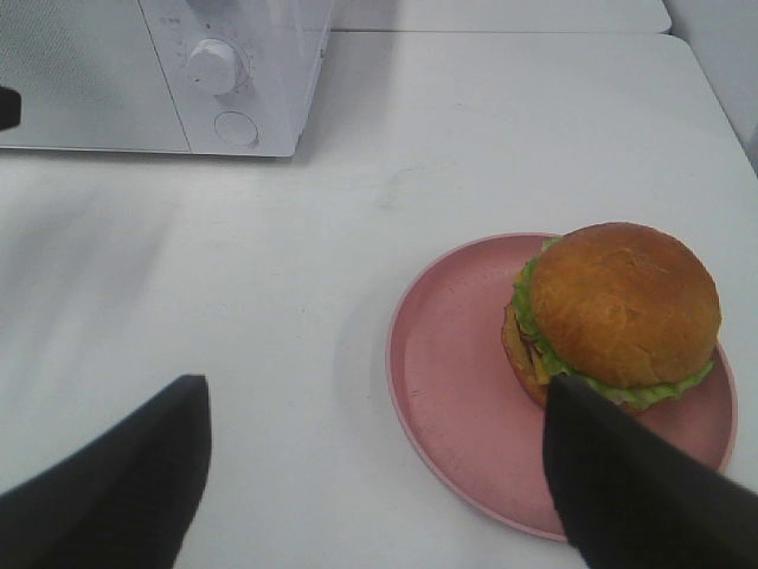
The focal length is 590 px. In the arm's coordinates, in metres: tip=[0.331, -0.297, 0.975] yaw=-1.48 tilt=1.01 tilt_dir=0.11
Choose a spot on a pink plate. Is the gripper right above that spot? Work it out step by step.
Pink plate: at (449, 404)
Where the gripper would land: below the image
Error right in the image ≈ 0.043 m
Error up in the image ≈ 0.107 m
Image right, in the arm's axes = (cos(yaw), sin(yaw)) = (cos(-1.48), sin(-1.48)) = (0.091, -0.996)
Image up, in the arm's axes = (-sin(yaw), cos(yaw)) = (0.996, 0.091)
Move = error right × image right + error up × image up = 0.043 × (0.091, -0.996) + 0.107 × (0.996, 0.091) = (0.110, -0.033) m
Goal = tip + move = (0.331, -0.297) + (0.110, -0.033) = (0.441, -0.330) m
Length of the move = √(0.110² + (-0.033)²) = 0.115 m
Lined up (within 0.02 m)? 0.115 ≥ 0.02, so no
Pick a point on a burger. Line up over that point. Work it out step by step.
Burger: at (622, 311)
Where the gripper would land: below the image
Error right in the image ≈ 0.127 m
Error up in the image ≈ 0.119 m
Image right, in the arm's axes = (cos(yaw), sin(yaw)) = (cos(-1.48), sin(-1.48)) = (0.091, -0.996)
Image up, in the arm's axes = (-sin(yaw), cos(yaw)) = (0.996, 0.091)
Move = error right × image right + error up × image up = 0.127 × (0.091, -0.996) + 0.119 × (0.996, 0.091) = (0.130, -0.116) m
Goal = tip + move = (0.331, -0.297) + (0.130, -0.116) = (0.461, -0.413) m
Length of the move = √(0.130² + (-0.116)²) = 0.174 m
Lined up before moving (within 0.02 m)? 0.174 ≥ 0.02, so no
